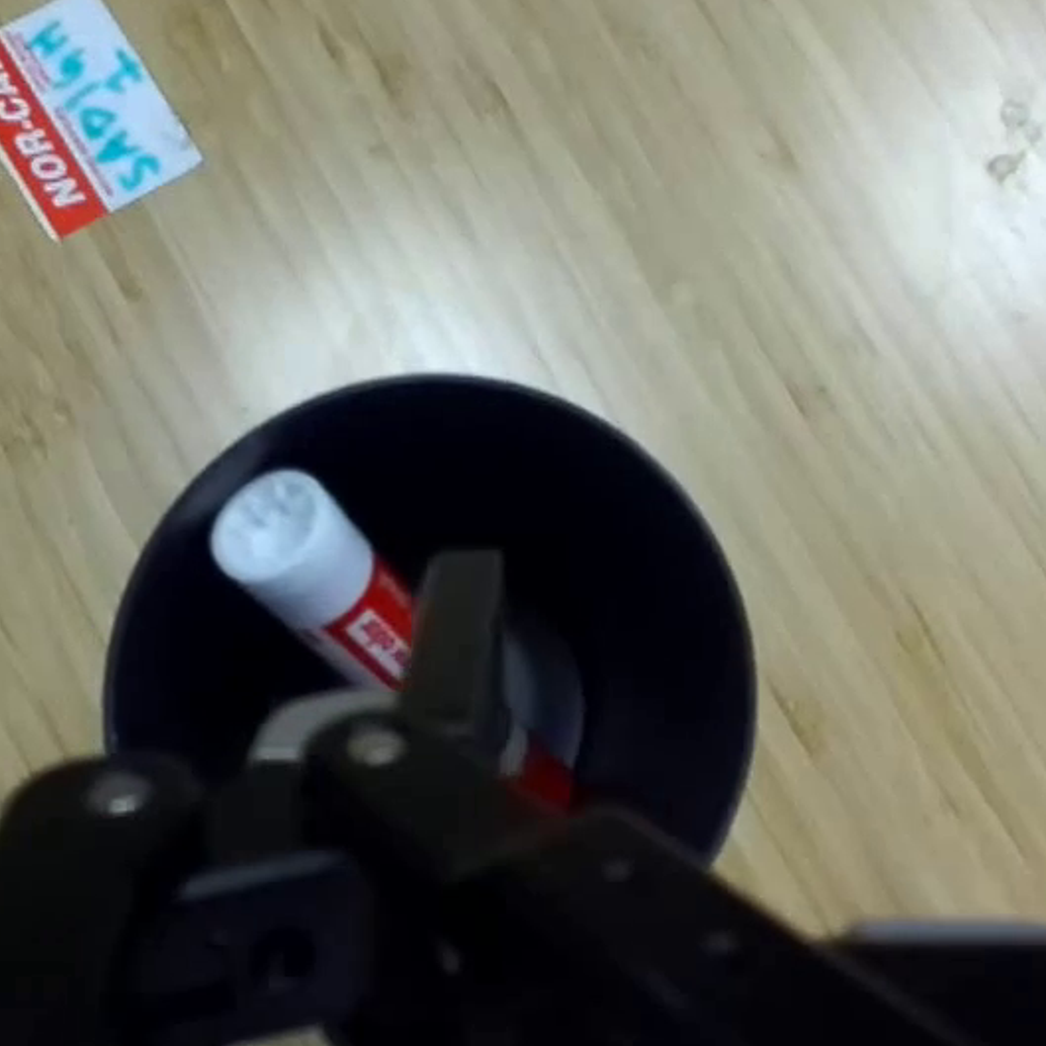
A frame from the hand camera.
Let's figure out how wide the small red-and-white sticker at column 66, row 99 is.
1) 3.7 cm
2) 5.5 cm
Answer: 1)
